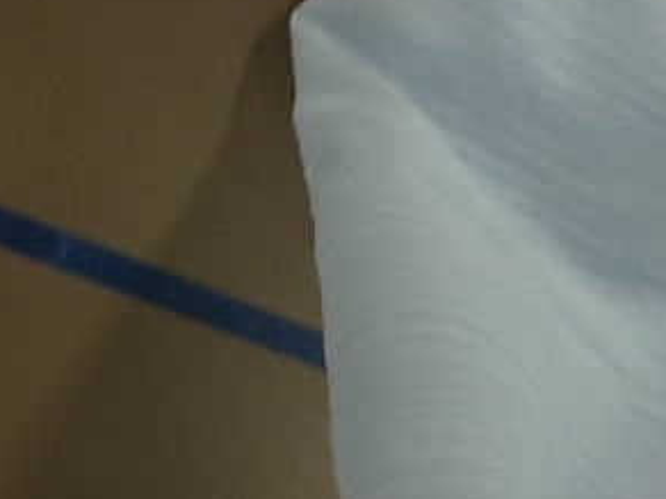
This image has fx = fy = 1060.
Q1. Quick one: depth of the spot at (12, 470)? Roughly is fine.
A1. It's about 0.30 m away.

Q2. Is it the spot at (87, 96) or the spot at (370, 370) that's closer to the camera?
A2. That's the spot at (370, 370).

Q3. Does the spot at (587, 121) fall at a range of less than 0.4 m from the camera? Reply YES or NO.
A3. YES

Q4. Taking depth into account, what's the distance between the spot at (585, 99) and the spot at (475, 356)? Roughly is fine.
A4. About 0.08 m, straight-line.

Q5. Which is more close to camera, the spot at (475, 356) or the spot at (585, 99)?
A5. The spot at (475, 356), I think.

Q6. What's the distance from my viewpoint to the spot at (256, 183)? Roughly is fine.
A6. 0.28 m from the camera.

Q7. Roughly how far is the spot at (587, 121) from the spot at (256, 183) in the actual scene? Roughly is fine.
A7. Straight line: 0.09 m.

